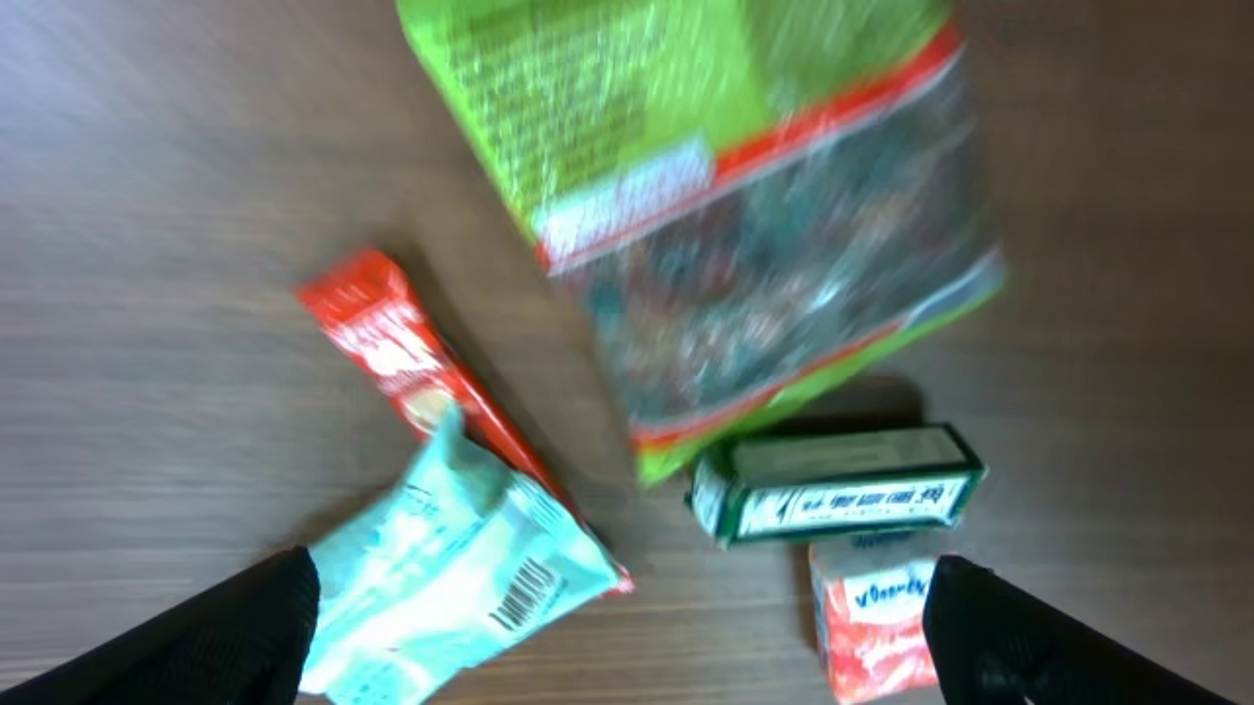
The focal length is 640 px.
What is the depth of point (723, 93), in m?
0.16
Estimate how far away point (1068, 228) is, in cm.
22.7
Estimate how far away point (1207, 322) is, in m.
0.25
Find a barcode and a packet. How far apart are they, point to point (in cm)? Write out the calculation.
Barcode: pixel (533, 588), depth: about 21.0 cm
Packet: pixel (463, 561), depth: about 19.7 cm
Gap across the image: about 2.4 cm
Depth gap = 21.0 - 19.7 = 1.3 cm
Straight-line distance = sqrt(gap across the image^2 + depth gap^2) = sqrt(2.4^2 + 1.3^2) = 2.7 cm
